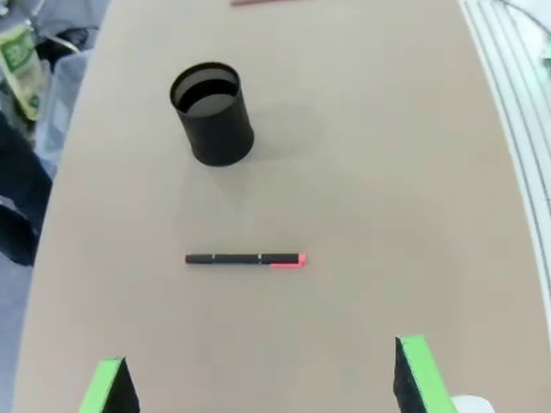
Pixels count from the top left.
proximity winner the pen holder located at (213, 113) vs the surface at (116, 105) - The pen holder located at (213, 113).
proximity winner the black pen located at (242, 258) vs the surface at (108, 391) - The surface at (108, 391).
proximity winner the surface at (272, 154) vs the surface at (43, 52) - The surface at (272, 154).
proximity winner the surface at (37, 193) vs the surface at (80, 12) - The surface at (37, 193).
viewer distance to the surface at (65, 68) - 187.9 cm.
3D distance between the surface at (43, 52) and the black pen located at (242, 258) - 201.4 cm.
